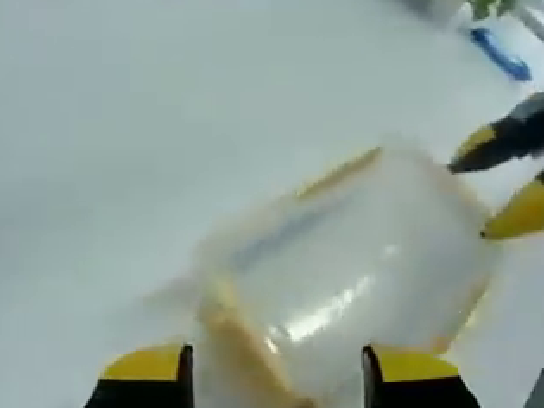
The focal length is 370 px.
(1) Tell me how far it is between the spot at pixel (353, 78) and the container near (344, 287). Reply in plain English.
Solution: Straight-line distance, the spot at pixel (353, 78) to the container near (344, 287): 10.2in.
(2) Need depth of the spot at pixel (33, 237) from the camera. Answer in a sentence.
Solution: The camera depth at the spot at pixel (33, 237) is 7.4in.
(3) how much further is the spot at pixel (335, 52) than the spot at pixel (375, 237) from the cam
Answer in a sentence.
Solution: Along the viewing axis, the spot at pixel (335, 52) lies beyond the spot at pixel (375, 237) by 5.7in.
(4) Which has the larger distance to the camera, the spot at pixel (353, 78) or the spot at pixel (342, 237)? Answer in a sentence.
Solution: Of the spot at pixel (353, 78) and the spot at pixel (342, 237), the one with the larger depth is the spot at pixel (353, 78).
(5) Work out how far the spot at pixel (268, 111) is from the spot at pixel (335, 52). Answer in a sentence.
Solution: distance from the spot at pixel (268, 111) to the spot at pixel (335, 52) is roughly 6.6in
(6) Which is nearer in depth, the spot at pixel (28, 121) or the spot at pixel (268, 111)? Answer in a sentence.
Solution: In this photo, of the spot at pixel (28, 121) and the spot at pixel (268, 111), the one closer to the camera is the spot at pixel (28, 121).
